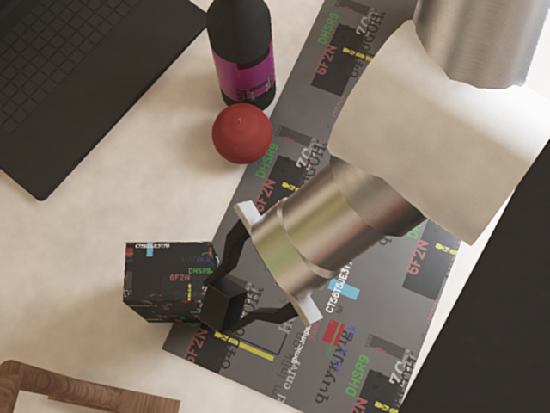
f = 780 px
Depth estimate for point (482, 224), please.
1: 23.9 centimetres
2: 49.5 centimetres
2: 49.5 centimetres
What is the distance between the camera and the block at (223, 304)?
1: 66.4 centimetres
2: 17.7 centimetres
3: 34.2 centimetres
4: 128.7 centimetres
1: 66.4 centimetres
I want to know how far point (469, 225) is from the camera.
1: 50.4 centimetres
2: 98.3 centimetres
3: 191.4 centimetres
1: 50.4 centimetres
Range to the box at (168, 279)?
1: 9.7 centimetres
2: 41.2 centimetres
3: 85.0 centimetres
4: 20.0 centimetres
3: 85.0 centimetres
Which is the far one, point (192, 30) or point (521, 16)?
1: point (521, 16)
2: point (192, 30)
2: point (192, 30)
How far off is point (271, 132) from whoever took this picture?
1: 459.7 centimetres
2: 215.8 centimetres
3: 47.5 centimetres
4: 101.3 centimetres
4: 101.3 centimetres
